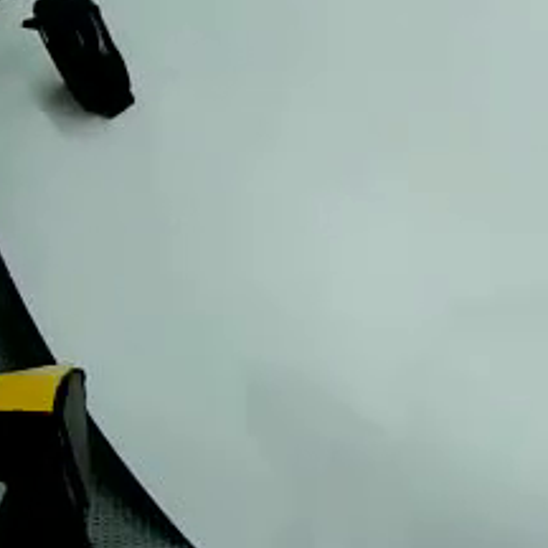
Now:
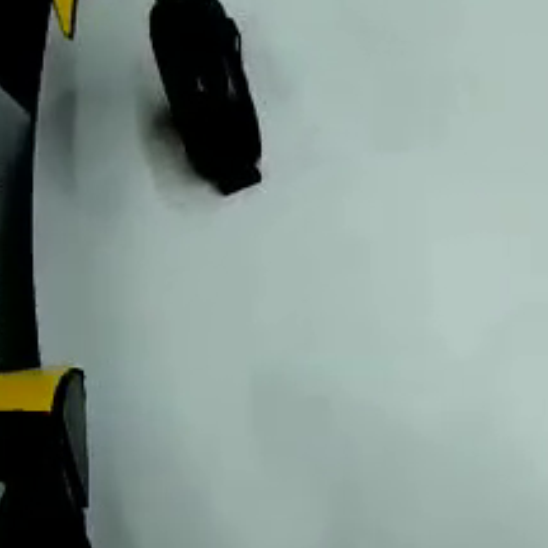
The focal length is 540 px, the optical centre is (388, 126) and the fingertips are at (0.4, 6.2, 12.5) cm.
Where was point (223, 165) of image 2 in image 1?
[105, 100]
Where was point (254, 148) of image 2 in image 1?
[127, 81]
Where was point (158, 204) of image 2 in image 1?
[65, 143]
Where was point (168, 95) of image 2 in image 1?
[57, 60]
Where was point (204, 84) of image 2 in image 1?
[82, 38]
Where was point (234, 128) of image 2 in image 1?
[108, 68]
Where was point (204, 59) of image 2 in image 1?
[78, 19]
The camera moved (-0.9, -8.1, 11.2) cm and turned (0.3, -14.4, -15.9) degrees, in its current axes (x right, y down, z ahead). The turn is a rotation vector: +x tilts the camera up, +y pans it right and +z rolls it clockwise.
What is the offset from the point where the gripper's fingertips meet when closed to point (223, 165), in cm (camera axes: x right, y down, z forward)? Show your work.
Match in image 1: (105, 100)
Lens distortion: too large to triangulate
Depth ≈ 27.8 cm
Right of the camera ≈ -8.8 cm
Down from the camera ≈ 2.1 cm
Offset = (right, down, depth) − fingertips = (-8.8, 2.1, 27.8) − (0.4, 6.2, 12.5) = (-9.2, -4.1, 15.3) cm
Between the fingers? no
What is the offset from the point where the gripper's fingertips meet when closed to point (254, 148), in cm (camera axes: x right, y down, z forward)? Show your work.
Match in image 1: (127, 81)
Lens distortion: too large to triangulate
Depth ≈ 28.4 cm
Right of the camera ≈ -7.2 cm
Down from the camera ≈ 1.2 cm
Offset = (right, down, depth) − fingertips = (-7.2, 1.2, 28.4) − (0.4, 6.2, 12.5) = (-7.6, -5.0, 15.9) cm
Between the fingers? no
